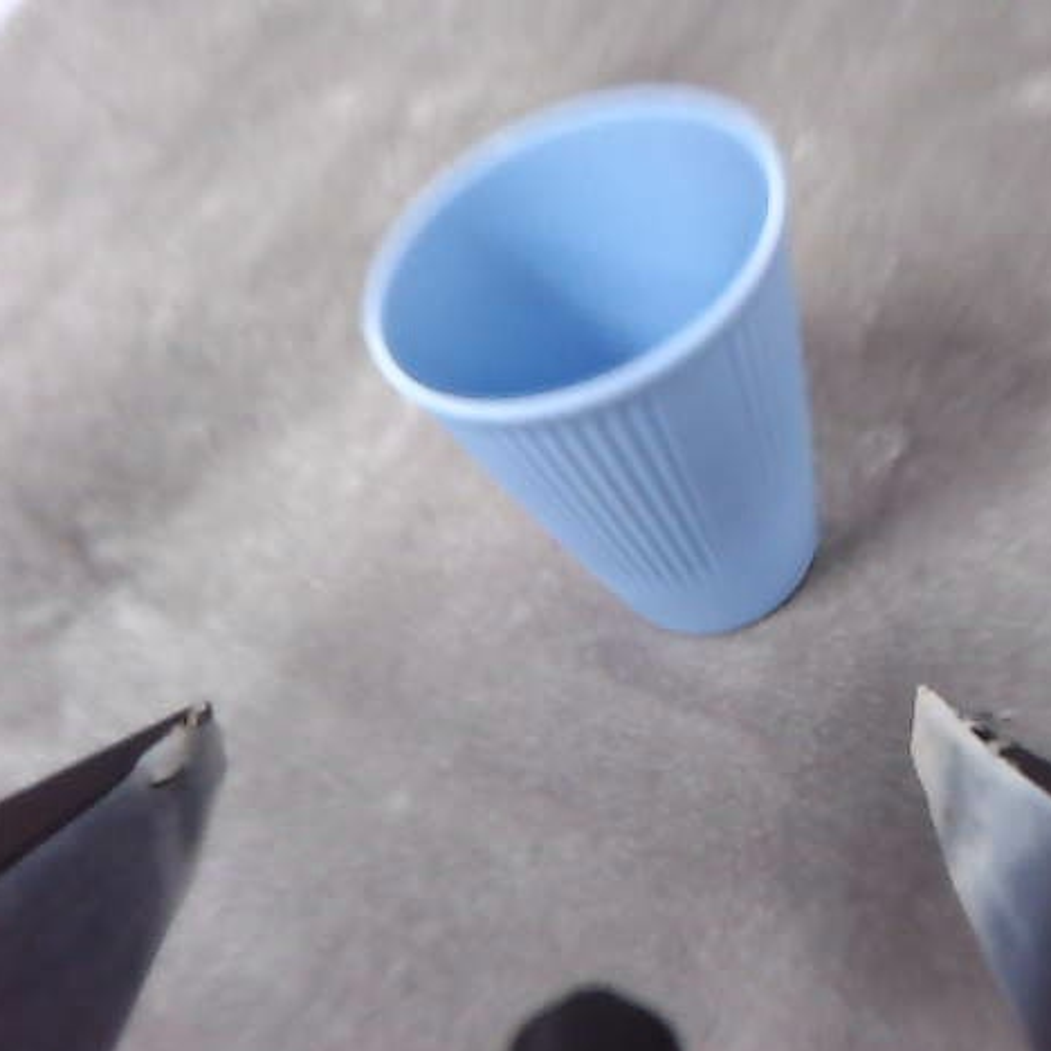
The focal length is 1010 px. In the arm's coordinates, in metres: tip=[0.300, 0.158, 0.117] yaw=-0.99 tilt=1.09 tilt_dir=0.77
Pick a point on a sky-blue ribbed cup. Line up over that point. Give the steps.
Sky-blue ribbed cup: at (578, 302)
Spot straight below the gripper: (735, 961)
Gap right in the image ≈ -0.011 m
Gap up in the image ≈ 0.132 m
Image right, in the arm's axes = (cos(yaw), sin(yaw)) = (cos(-0.99), sin(-0.99)) = (0.549, -0.836)
Image up, in the arm's axes = (-sin(yaw), cos(yaw)) = (0.836, 0.549)
Move = gap right × image right + gap up × image up = -0.011 × (0.549, -0.836) + 0.132 × (0.836, 0.549) = (0.104, 0.082) m
New position = tip + move = (0.300, 0.158) + (0.104, 0.082) = (0.404, 0.240) m
Distance to move = √(0.104² + 0.082²) = 0.132 m
Already lined up (within 0.02 m)? 0.132 ≥ 0.02, so no
